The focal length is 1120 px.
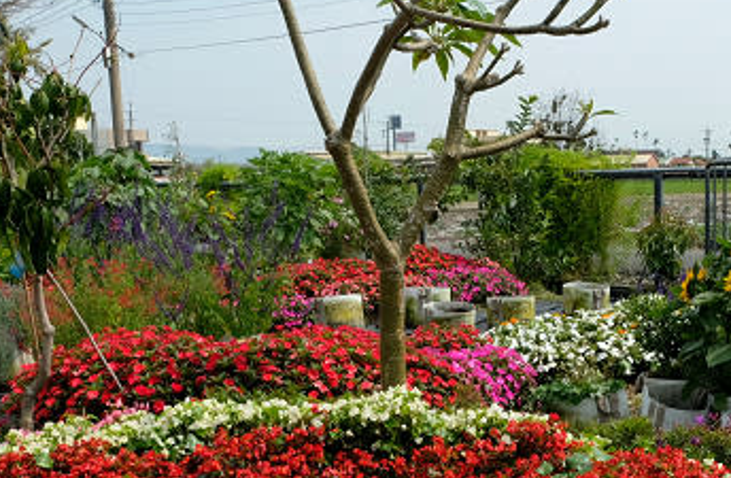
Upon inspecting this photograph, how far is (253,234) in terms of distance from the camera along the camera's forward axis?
30.6 feet

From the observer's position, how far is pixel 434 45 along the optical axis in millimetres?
4700

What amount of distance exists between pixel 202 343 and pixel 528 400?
173cm

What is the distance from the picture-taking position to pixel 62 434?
4.52 m

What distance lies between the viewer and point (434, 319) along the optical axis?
28.5 ft

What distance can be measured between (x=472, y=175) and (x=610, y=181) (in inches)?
59.3

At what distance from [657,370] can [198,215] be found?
5.22 metres

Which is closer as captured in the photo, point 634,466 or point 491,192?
point 634,466

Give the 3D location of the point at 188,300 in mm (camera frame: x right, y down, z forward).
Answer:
(-1146, 414, 7509)

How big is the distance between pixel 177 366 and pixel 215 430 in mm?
1045

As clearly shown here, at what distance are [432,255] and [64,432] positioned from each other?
607 centimetres

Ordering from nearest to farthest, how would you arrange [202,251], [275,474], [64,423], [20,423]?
[275,474]
[64,423]
[20,423]
[202,251]

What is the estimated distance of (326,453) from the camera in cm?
433

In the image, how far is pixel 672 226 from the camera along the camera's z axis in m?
11.2

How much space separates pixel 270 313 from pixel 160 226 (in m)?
1.68

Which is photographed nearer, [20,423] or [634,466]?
[634,466]

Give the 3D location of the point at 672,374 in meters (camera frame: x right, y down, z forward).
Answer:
(1.69, 0.74, 5.97)

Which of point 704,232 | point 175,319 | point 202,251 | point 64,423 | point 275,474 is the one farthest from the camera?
point 704,232

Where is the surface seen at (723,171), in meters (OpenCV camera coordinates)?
(3.08, -0.60, 9.43)

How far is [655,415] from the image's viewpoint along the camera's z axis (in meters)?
5.37

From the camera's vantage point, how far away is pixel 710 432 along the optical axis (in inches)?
178

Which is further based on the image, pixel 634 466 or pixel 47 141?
pixel 47 141

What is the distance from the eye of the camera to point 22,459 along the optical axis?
13.6 ft
